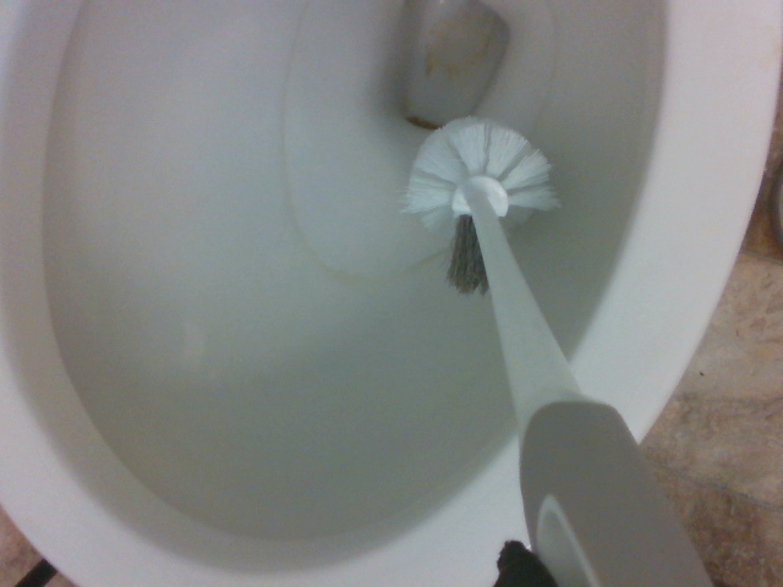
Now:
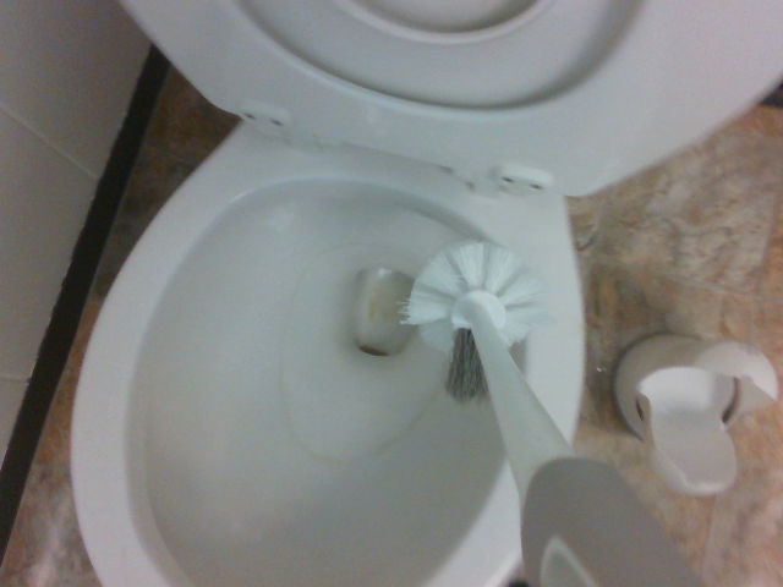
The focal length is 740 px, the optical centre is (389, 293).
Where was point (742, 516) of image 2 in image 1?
out of view
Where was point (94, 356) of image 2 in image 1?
out of view
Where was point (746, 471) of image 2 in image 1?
out of view
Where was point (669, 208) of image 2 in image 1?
out of view
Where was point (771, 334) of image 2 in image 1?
out of view
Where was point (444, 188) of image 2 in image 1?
out of view
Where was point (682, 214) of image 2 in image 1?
out of view
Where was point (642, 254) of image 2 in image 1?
out of view
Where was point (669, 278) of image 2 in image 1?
out of view
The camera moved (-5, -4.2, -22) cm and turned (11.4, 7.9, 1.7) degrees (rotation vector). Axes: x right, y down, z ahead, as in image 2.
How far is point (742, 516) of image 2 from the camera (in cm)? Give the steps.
In image 1: out of view, so can't triangulate
Depth ≈ 82.0 cm
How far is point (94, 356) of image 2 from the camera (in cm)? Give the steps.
In image 1: out of view, so can't triangulate
Depth ≈ 50.6 cm
